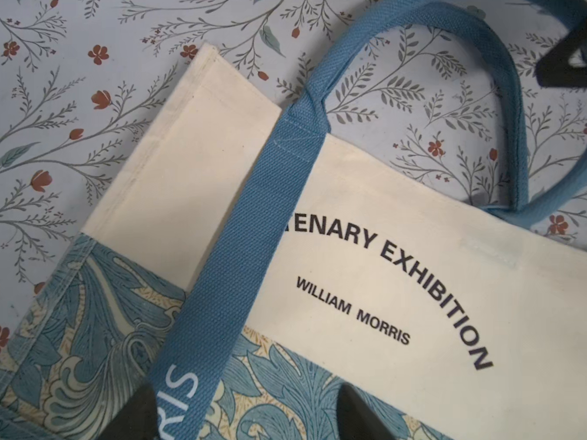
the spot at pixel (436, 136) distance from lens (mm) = 261
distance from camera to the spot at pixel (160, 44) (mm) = 233
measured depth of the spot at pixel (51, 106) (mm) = 202
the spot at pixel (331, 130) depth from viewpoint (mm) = 242
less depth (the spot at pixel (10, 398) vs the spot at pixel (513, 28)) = spot at pixel (10, 398)
